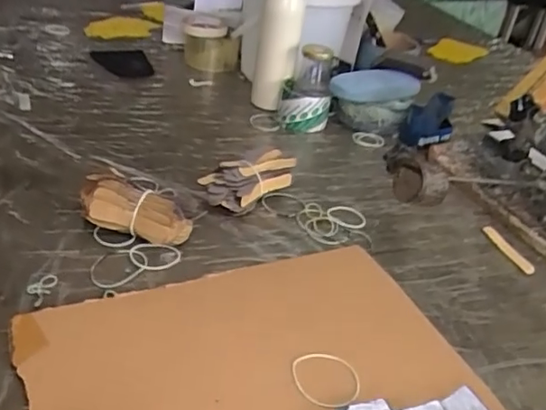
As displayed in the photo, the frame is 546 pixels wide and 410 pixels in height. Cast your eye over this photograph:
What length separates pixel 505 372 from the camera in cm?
51.1

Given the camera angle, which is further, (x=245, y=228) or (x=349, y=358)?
(x=245, y=228)

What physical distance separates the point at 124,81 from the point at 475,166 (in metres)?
0.577

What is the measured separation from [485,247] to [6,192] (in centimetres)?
56.9

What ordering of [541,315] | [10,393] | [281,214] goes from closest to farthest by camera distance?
[10,393]
[541,315]
[281,214]

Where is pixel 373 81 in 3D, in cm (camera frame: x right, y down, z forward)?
(15.6, -19.2, 86.8)

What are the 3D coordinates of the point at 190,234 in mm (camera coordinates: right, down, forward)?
(-91, 33, 609)

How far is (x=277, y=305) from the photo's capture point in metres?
0.524

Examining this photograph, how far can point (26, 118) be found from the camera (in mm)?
769

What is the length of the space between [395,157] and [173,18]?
610 mm

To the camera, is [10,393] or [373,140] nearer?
[10,393]

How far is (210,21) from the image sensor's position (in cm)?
103.2

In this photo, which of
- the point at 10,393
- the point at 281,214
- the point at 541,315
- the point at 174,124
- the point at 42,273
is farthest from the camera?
the point at 174,124

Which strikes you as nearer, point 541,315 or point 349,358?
point 349,358

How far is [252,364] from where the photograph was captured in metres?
0.461

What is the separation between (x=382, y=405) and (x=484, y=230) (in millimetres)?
357

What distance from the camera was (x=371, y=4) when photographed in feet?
3.227

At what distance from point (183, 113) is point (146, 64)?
0.642ft

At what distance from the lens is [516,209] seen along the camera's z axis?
0.746 meters

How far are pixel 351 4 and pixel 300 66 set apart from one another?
0.542 ft

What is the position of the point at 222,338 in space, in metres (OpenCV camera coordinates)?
(-0.044, 0.117, 0.483)

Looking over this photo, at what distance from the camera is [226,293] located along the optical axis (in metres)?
0.530

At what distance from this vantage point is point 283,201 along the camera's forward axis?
70.7cm
